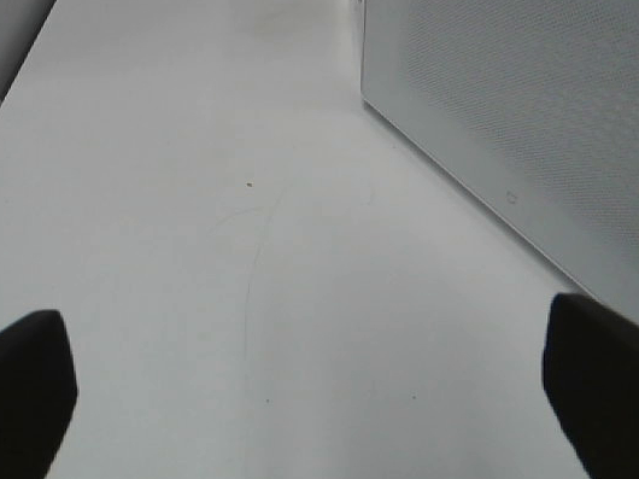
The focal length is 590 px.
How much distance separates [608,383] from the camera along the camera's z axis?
103mm

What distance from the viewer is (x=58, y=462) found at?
361mm

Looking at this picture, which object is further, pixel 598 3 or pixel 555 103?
pixel 555 103

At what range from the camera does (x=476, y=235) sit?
0.46 metres

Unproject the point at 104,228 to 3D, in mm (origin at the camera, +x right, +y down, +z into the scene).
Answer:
(-170, -9, 468)

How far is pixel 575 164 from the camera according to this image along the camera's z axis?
364 millimetres

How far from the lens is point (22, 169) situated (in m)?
0.51

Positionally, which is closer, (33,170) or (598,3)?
(598,3)

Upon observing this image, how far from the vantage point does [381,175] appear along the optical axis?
49.6cm

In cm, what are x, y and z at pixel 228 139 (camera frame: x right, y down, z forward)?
(-8.1, -9.0, 52.7)

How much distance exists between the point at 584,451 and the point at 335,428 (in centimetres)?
27.2

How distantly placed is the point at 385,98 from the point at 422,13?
10.2cm

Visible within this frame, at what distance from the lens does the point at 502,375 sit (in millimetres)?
389

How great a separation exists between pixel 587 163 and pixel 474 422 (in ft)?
0.56

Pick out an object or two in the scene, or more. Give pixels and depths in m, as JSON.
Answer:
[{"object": "door", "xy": [541, 104], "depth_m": 0.363}]

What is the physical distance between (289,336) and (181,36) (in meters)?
0.38

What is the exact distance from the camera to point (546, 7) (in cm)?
32.7

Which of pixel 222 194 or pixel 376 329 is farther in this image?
pixel 222 194
